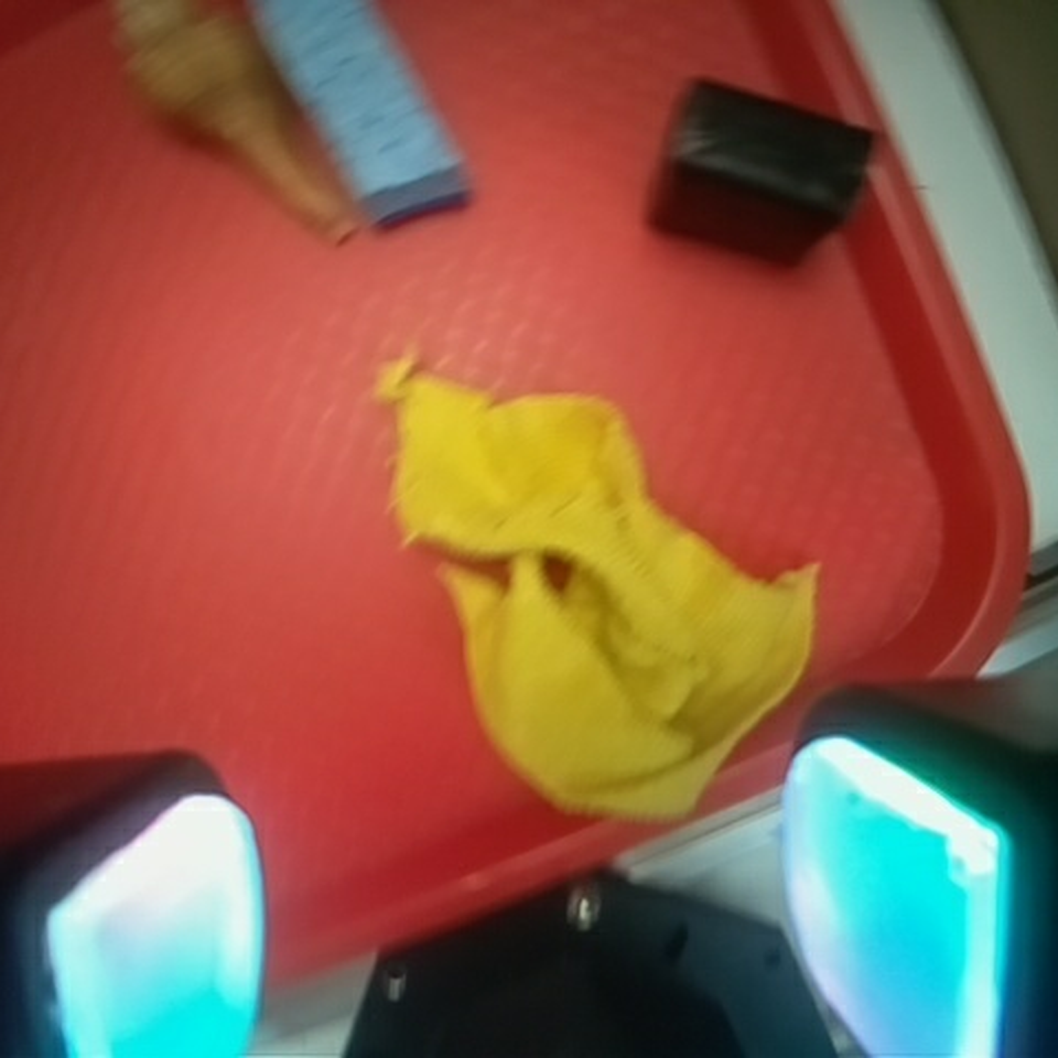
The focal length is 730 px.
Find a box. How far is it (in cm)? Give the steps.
Position in the image: (761, 168)
Endpoints: (663, 148), (855, 205)
Apparent span = √((855 − 663)² + (205 − 148)²) = 200 px
Physical span ≈ 4.8 cm
Depth = focal length × physical span ÷ apparent span = 730 × 4.8 ÷ 200 = 17.5 cm
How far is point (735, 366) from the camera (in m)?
0.209
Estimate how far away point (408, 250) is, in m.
0.204
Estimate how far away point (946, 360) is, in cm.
19.6
